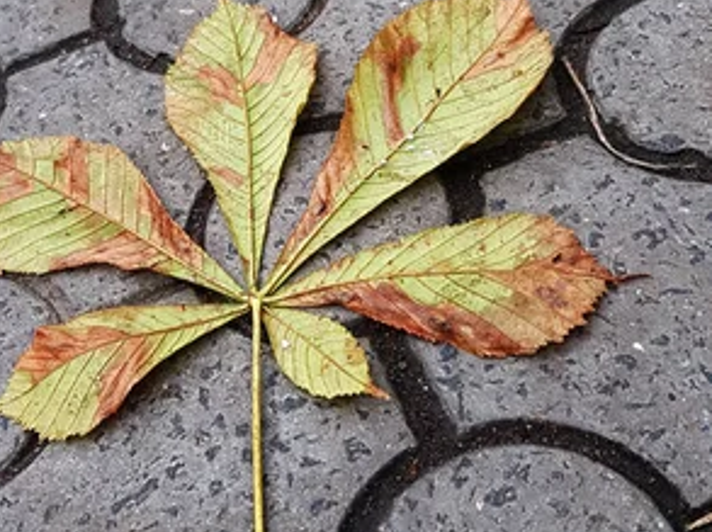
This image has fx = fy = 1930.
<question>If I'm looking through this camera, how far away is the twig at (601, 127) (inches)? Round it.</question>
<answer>I'd estimate 24 inches.</answer>
